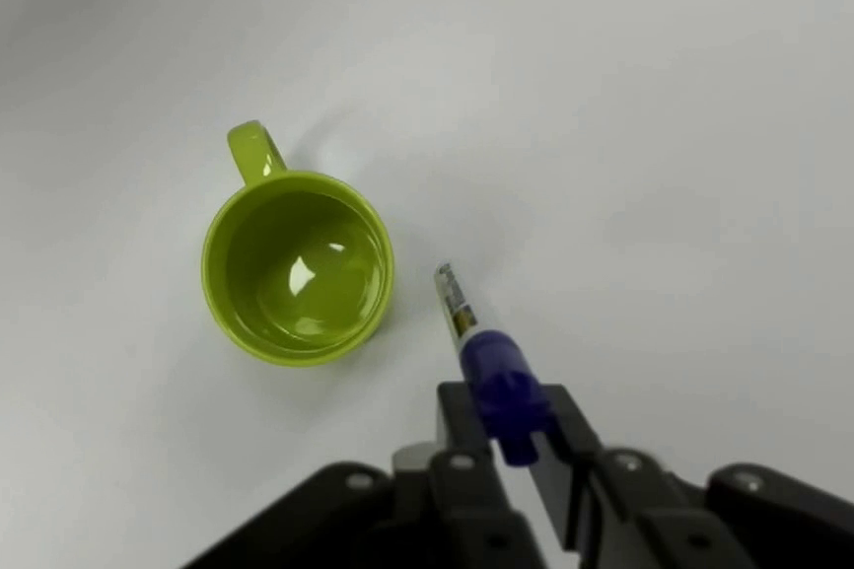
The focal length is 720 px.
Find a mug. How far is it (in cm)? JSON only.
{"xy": [296, 252], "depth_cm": 39.7}
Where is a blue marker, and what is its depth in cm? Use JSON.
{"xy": [506, 391], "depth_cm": 15.9}
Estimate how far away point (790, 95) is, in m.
0.398
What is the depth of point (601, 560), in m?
0.127
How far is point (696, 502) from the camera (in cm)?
12.4
